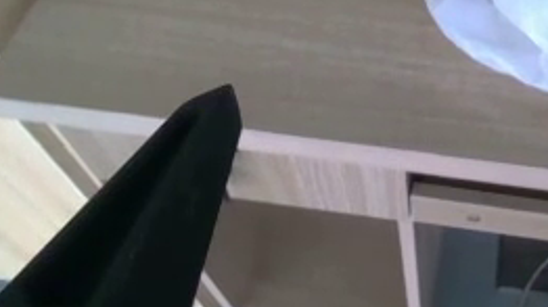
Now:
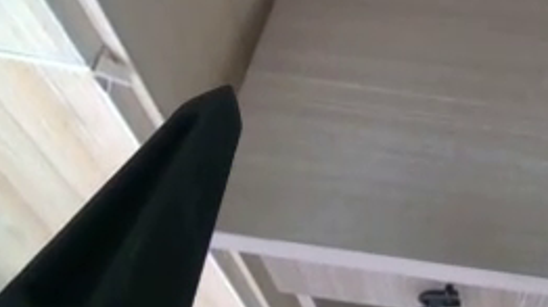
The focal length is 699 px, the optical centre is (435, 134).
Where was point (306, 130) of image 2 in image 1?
[96, 17]
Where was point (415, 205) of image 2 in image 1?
[180, 76]
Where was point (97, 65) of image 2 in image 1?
out of view
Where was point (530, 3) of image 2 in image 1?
out of view
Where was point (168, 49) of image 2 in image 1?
out of view
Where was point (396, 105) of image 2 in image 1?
out of view
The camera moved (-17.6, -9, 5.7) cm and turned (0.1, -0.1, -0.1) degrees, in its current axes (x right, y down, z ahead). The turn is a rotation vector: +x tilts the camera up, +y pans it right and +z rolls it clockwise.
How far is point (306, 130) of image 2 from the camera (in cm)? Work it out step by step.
Same point in image 1: (96, 17)
Lens distortion: small
Without the rotation = (96, 17) rotated by (-0.1, 0.1, 0.1) degrees = (98, 18)
Parallax in x = 98 - 306 = -208 px
Pixels from centre = 98 - 435 = -337 px
Depth = (focal length × move right - pixels from centre × move ahead) / parallax = (699 × (-17.6) - (-337) × 5.7) / (-208) = (-12302.4 - (-1920.9)) / (-208) = -10381.5 / (-208) = 49.9 cm
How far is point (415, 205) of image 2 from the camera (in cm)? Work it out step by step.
Same point in image 1: (180, 76)
Lens distortion: small
Without the rotation = (180, 76) rotated by (-0.1, 0.1, 0.1) degrees = (182, 77)
Parallax in x = 182 - 415 = -233 px
Pixels from centre = 182 - 435 = -253 px
Depth = (focal length × move right - pixels from centre × move ahead) / parallax = (699 × (-17.6) - (-253) × 5.7) / (-233) = (-12302.4 - (-1442.1)) / (-233) = -10860.3 / (-233) = 46.6 cm
